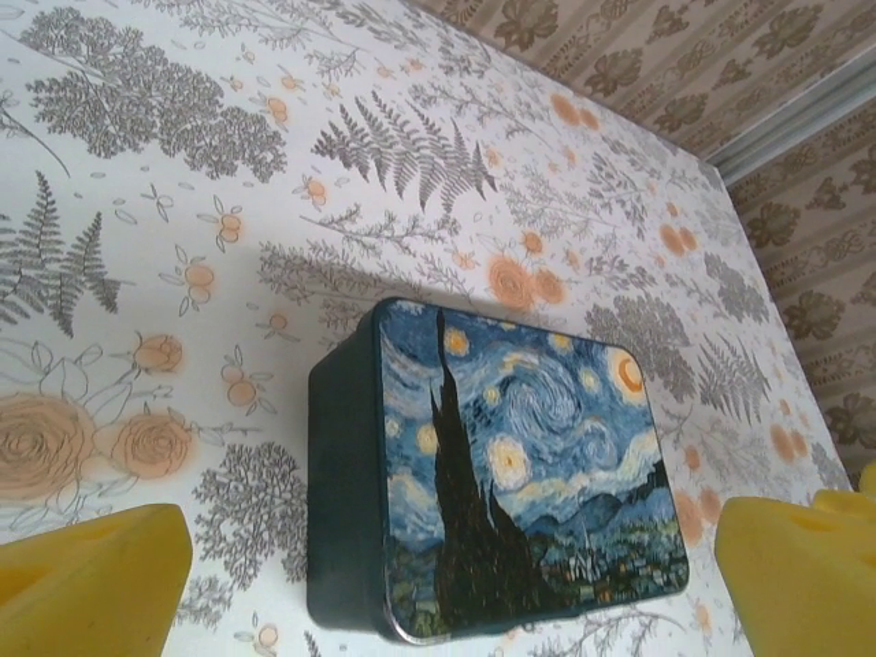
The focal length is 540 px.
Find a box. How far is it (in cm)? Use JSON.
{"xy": [487, 485], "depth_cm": 21.2}
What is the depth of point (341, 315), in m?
0.294
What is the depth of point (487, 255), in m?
0.388
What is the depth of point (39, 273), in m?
0.217
